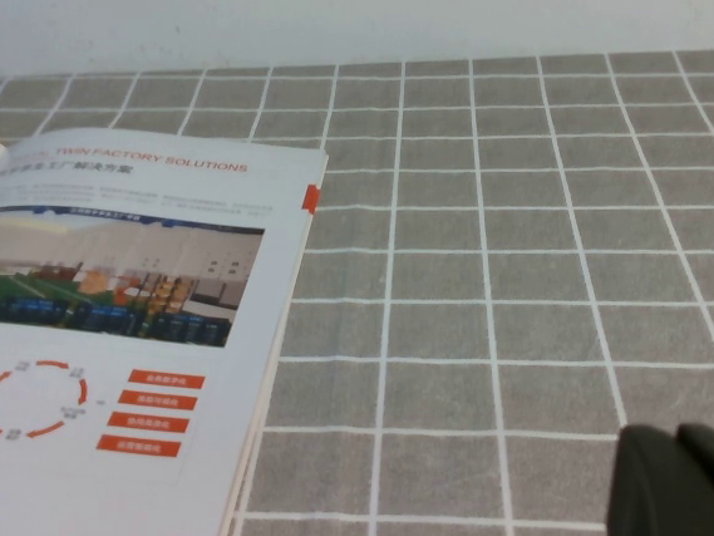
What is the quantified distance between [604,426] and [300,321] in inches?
5.49

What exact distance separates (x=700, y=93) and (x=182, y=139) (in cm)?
34.3

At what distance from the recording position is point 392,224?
411mm

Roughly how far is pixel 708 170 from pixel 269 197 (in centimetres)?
25.3

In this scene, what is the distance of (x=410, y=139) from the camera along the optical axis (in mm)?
480

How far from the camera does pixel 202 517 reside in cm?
27.3

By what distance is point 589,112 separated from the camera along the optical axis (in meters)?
0.500

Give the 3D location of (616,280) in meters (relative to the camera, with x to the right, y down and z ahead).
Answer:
(0.126, 0.006, 0.369)

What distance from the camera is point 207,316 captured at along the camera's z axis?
0.355m

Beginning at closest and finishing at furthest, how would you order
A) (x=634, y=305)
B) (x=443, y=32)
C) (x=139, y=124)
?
(x=634, y=305) < (x=139, y=124) < (x=443, y=32)

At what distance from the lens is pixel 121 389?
32.0cm

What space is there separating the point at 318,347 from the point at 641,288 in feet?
0.516

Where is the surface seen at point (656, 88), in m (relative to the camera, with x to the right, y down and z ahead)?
(0.203, -0.122, 0.519)

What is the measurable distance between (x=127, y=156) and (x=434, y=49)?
0.235 m

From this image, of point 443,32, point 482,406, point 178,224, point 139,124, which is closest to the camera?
point 482,406

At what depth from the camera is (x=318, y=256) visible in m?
0.391

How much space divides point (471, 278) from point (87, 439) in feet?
0.615

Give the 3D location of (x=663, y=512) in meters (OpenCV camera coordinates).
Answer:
(0.036, 0.029, 0.090)

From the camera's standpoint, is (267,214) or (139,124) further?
(139,124)

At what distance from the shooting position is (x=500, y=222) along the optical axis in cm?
40.8

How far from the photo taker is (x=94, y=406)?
314mm

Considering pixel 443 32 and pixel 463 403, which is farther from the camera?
pixel 443 32

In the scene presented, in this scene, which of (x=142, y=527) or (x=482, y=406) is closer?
(x=142, y=527)
